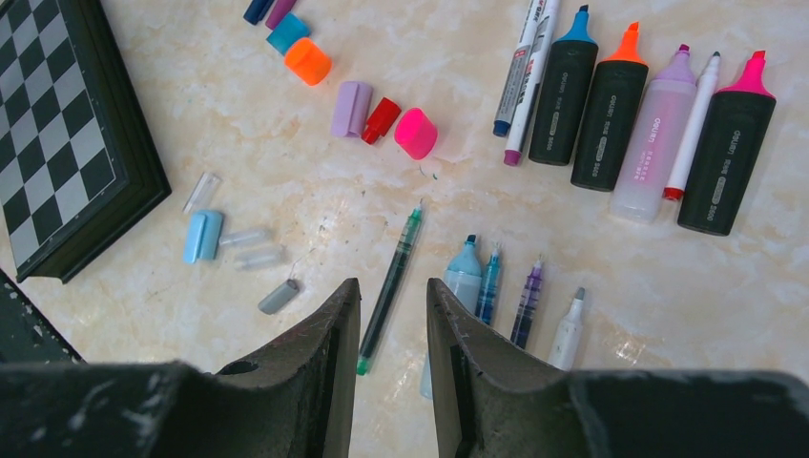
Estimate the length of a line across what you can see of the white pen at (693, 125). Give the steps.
Real span ≈ 8.7 cm
Endpoints: (671, 199), (717, 51)
Apparent span = √((717 − 671)² + (199 − 51)²) = 155 px
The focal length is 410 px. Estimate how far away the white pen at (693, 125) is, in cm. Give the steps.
Depth = focal length × real span ÷ apparent span = 410 × 8.7 ÷ 155 = 23.0 cm
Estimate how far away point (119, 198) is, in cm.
34.6
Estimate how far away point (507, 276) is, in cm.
25.5
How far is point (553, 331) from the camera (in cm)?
24.1
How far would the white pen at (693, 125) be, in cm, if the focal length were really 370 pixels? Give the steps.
Depth = focal length × real span ÷ apparent span = 370 × 8.7 ÷ 155 = 20.8 cm
